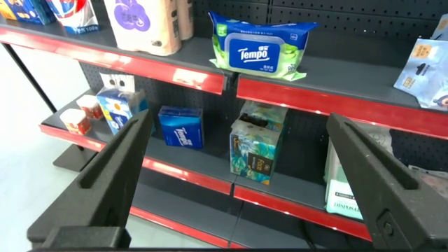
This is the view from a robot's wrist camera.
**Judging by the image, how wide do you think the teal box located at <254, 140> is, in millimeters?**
135 millimeters.

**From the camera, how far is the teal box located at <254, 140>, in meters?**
0.623 meters.

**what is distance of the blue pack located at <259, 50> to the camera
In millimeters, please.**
426 millimeters.

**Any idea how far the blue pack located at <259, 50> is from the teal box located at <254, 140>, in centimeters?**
26.5 centimeters.

